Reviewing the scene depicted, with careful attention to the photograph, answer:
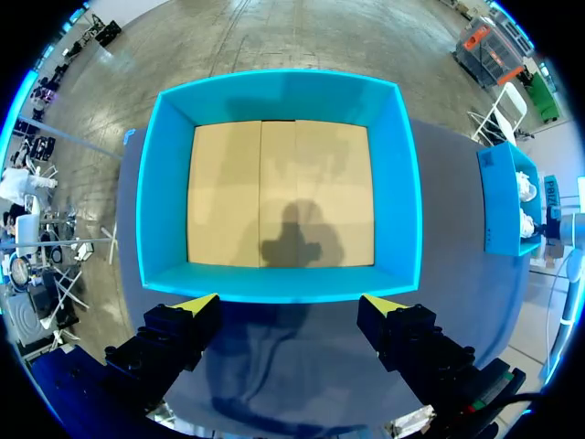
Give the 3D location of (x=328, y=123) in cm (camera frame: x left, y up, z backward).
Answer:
(-7.4, 19.8, -33.8)

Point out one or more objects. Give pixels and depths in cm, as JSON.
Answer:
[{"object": "empty teal box", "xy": [156, 202], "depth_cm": 24.2}]

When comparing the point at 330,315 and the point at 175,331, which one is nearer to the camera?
the point at 175,331

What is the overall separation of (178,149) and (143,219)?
15.2 cm

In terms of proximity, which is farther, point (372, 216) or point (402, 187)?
point (372, 216)

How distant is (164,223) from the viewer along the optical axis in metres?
0.263

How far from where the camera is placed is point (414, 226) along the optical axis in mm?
210

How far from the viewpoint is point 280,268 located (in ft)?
1.107

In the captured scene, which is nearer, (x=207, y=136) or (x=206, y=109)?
(x=206, y=109)

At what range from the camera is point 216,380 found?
339mm

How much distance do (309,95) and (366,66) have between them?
1.521 meters

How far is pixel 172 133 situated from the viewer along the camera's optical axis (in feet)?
0.854

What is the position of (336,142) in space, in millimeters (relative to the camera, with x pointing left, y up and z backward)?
(-88, 156, -339)

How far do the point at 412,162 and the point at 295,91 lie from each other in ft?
0.658

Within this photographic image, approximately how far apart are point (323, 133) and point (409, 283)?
29.5 cm

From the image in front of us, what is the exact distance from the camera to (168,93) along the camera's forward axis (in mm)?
207

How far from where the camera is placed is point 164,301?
0.339 m

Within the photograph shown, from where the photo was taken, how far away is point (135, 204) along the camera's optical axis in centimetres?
34.2
